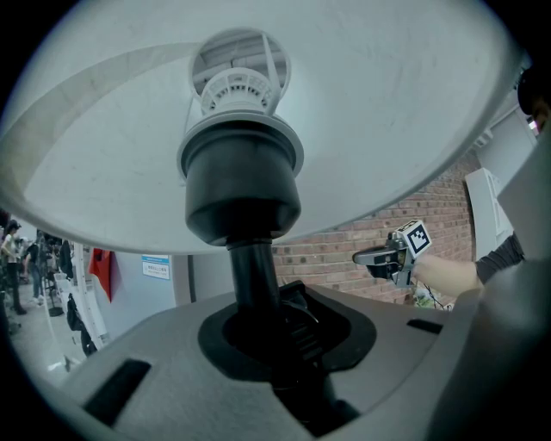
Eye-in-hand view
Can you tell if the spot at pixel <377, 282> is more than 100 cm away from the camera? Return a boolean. False
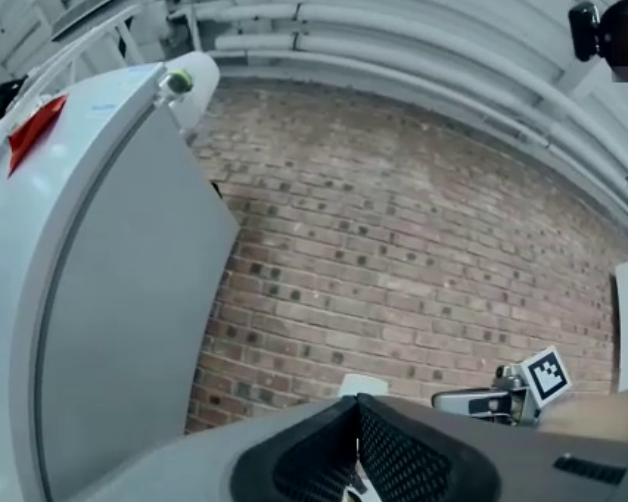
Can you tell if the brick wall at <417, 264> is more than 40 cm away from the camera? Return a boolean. True
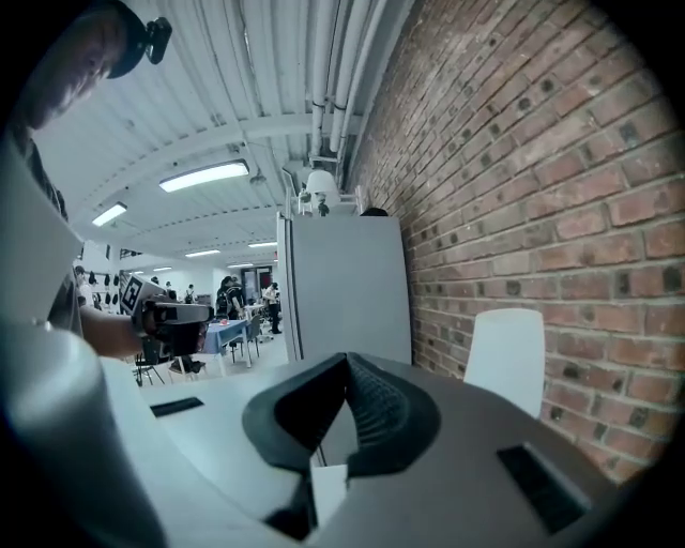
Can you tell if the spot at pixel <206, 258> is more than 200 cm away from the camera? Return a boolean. True
